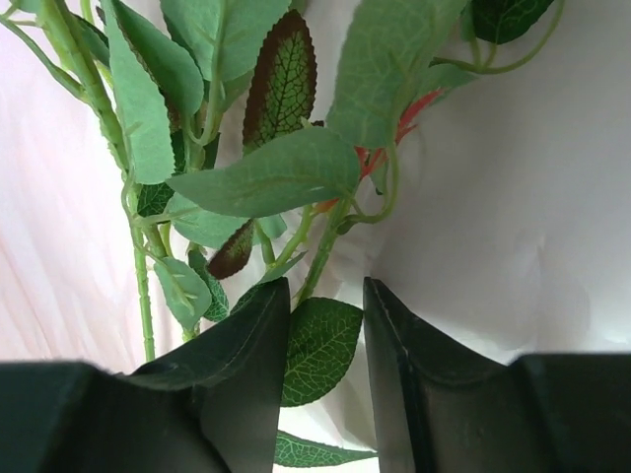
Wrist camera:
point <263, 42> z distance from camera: 10 centimeters
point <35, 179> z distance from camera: 27 centimeters
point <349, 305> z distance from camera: 14 centimeters
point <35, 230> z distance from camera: 29 centimeters
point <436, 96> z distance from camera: 11 centimeters
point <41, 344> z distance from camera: 35 centimeters
